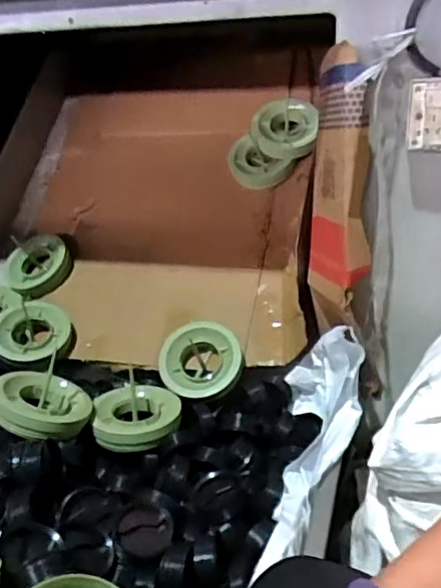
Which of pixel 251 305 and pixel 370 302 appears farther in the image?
pixel 251 305

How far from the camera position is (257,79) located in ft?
4.52

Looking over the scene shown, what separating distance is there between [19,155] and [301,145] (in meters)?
0.69

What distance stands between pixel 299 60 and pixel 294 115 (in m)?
0.22

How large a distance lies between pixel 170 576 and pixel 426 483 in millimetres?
312

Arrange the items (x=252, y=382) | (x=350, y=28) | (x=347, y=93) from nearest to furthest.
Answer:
1. (x=347, y=93)
2. (x=350, y=28)
3. (x=252, y=382)

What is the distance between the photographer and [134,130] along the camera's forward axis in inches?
48.26

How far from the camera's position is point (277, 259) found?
3.425 feet

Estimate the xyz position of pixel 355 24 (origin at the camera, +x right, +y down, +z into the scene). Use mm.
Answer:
(179, -357, 804)

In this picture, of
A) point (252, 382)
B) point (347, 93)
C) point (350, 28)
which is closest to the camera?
point (347, 93)

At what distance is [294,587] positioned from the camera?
486 mm

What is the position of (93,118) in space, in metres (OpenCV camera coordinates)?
(-0.267, -0.369, 1.274)

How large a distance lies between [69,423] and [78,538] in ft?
0.51

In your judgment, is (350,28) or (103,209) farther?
(103,209)

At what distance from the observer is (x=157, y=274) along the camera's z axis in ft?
3.58

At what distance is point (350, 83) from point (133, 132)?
1.981 ft

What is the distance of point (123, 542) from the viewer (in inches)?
26.23

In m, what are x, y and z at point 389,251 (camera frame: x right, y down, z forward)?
(0.244, -0.060, 0.863)

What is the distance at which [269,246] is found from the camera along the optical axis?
41.19 inches

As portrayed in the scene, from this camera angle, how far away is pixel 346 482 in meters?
0.94

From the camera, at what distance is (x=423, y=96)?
2.423 ft

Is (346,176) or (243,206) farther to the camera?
(243,206)

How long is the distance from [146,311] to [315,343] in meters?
0.31
